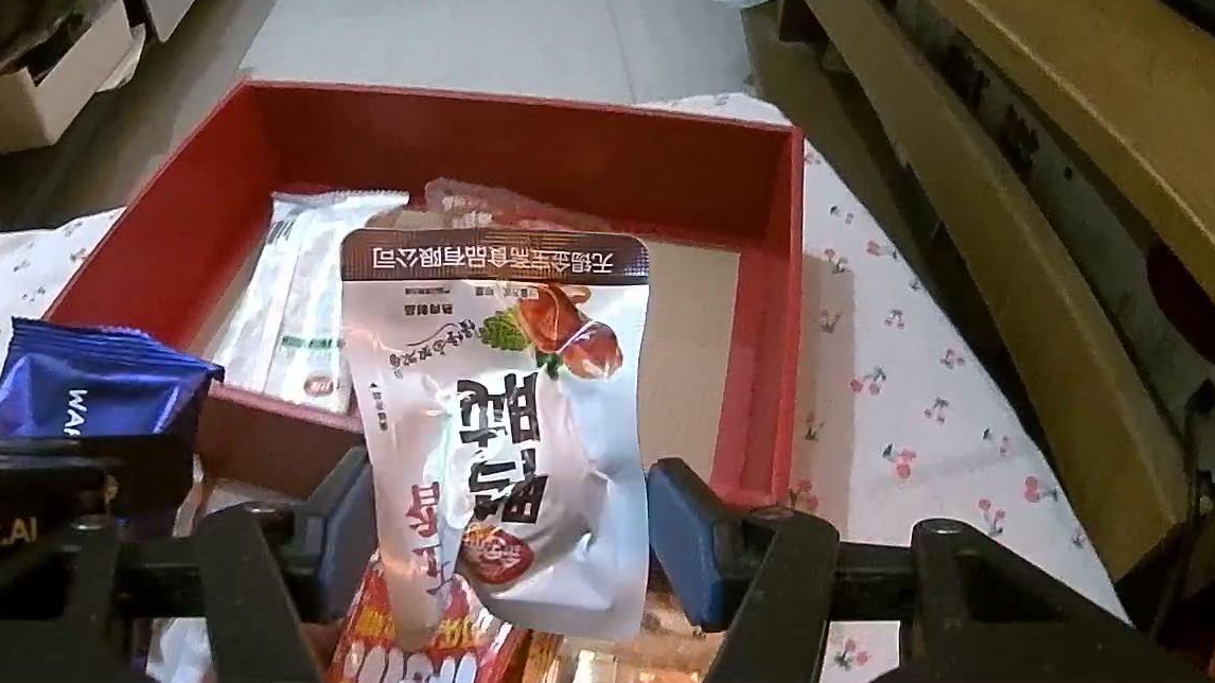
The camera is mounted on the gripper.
Question: A robot computes the horizontal offset from the blue foil pack to the white packet at <490, 348> in image pixels, with x increasing rightward. Is that offset negative or positive?
Answer: positive

Question: If x runs from the photo's left edge rightward, is the white packet at <490, 348>'s x minus the blue foil pack's x negative?
Answer: no

